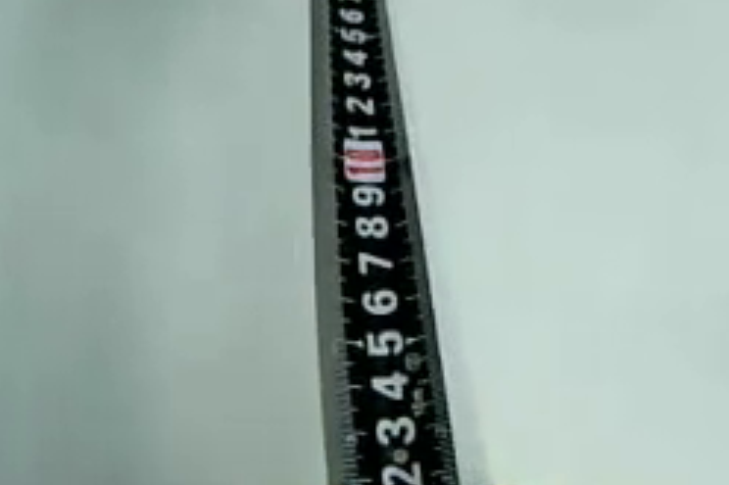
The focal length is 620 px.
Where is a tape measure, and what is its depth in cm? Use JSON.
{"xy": [392, 439], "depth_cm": 12.3}
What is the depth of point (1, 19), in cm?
21.7
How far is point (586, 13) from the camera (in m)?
0.209
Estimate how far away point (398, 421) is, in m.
0.126
